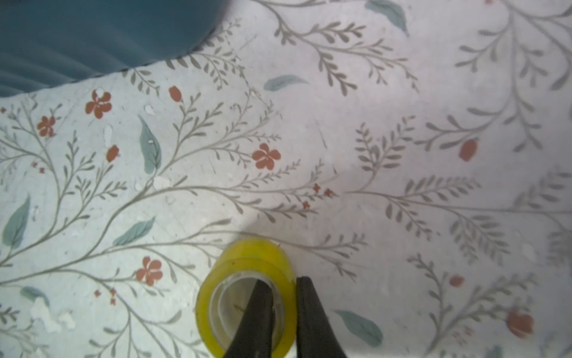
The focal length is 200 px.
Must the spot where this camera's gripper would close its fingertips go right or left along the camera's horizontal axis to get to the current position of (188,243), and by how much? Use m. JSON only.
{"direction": "left", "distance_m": 0.053}

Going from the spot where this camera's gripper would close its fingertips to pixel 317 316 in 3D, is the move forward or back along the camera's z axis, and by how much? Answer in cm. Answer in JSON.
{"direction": "back", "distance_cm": 2.6}

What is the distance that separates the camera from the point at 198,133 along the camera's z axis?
0.113m

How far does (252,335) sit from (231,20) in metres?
0.140

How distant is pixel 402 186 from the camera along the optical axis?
103mm

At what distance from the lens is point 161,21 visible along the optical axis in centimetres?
8.7

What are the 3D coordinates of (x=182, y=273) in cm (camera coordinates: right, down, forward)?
(-5.6, 5.0, 11.1)

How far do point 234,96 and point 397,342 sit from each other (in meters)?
0.147

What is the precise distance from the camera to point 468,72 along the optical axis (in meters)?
0.102

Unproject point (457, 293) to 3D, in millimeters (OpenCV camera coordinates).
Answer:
(86, 54, 99)

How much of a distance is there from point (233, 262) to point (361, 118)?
9.0 centimetres

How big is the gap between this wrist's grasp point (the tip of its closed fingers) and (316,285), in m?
0.019

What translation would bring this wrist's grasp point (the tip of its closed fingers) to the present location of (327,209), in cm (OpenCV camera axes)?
(2.3, -3.4, 1.0)

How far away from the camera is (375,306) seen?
102mm

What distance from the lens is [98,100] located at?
119 millimetres

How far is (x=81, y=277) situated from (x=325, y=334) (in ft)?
0.464

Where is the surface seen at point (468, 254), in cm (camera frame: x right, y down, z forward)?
(9.2, 3.6, 9.9)

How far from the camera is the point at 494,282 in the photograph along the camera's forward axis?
0.319 ft

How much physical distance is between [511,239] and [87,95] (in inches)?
9.52

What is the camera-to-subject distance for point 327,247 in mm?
105

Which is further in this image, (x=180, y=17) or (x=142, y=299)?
(x=142, y=299)

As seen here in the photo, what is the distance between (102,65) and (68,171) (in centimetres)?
6.4

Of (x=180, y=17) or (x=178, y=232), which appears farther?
(x=178, y=232)

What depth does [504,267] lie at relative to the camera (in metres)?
0.097
